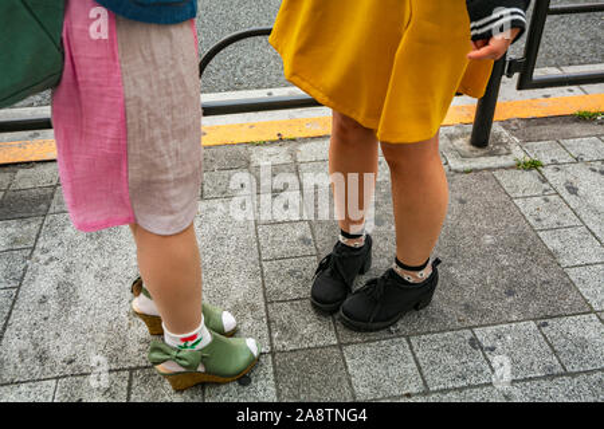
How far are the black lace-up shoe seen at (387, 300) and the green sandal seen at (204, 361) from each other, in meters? 0.45
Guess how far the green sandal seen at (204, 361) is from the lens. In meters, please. 1.70
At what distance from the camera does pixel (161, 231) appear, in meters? 1.48
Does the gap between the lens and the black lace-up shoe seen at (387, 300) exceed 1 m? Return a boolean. true
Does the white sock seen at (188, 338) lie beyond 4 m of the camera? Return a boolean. false
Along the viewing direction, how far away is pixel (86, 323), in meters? 1.90
